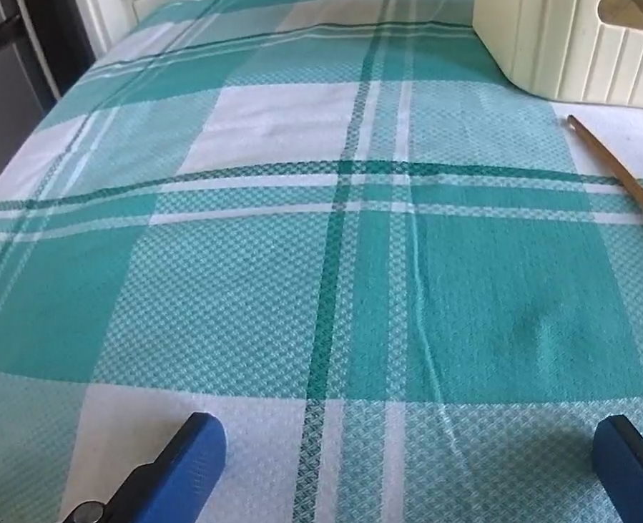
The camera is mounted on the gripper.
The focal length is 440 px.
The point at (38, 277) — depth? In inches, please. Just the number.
6.7
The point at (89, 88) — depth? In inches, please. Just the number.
11.8
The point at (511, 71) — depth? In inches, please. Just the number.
8.0
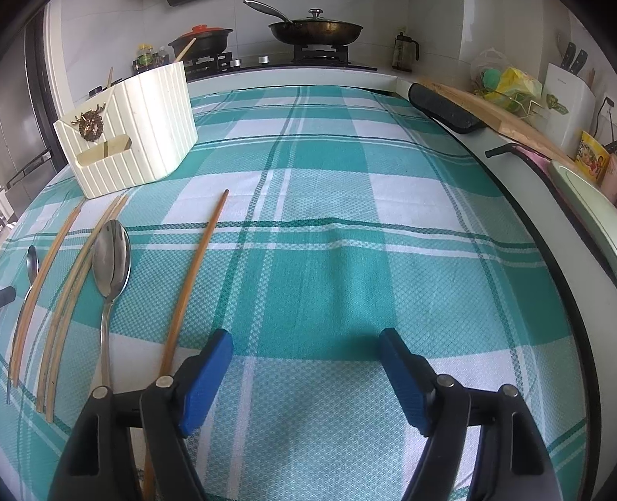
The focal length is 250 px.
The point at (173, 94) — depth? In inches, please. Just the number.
8.0
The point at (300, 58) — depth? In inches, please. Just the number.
24.7
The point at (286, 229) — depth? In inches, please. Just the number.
6.7
